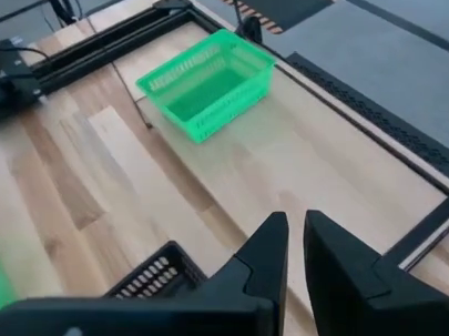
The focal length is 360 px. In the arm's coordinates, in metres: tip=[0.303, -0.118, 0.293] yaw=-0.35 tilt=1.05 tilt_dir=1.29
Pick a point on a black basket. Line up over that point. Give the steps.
Black basket: pixel (166, 275)
Going straight down, the gripper lands: below the picture
Gap right in the picture: about -0.151 m
Gap up in the picture: about 0.098 m
Picture right, in the arm's axes = (cos(yaw), sin(yaw)) = (cos(-0.35), sin(-0.35)) = (0.939, -0.343)
Picture up, in the arm's axes = (-sin(yaw), cos(yaw)) = (0.343, 0.939)
Move = gap right * picture right + gap up * picture up = -0.151 * (0.939, -0.343) + 0.098 * (0.343, 0.939) = (-0.108, 0.144) m
Target = tip + move = (0.303, -0.118) + (-0.108, 0.144) = (0.195, 0.026) m
Distance to move = sqrt((-0.108)^2 + 0.144^2) = 0.180 m
Lined up before the move (within 0.02 m)? 0.180 >= 0.02, so no
